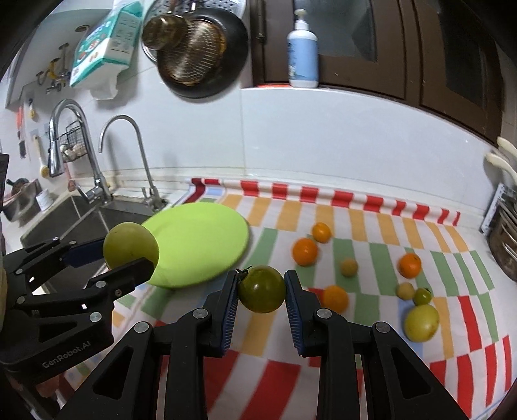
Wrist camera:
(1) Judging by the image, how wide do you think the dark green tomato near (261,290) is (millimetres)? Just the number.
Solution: 26
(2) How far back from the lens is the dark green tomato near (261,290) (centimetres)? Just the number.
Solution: 10.3
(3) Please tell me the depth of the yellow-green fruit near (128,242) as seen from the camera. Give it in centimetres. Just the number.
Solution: 12.4
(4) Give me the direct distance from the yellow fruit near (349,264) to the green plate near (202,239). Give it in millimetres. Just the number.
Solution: 240
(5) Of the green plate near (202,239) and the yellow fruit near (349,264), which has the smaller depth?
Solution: yellow fruit
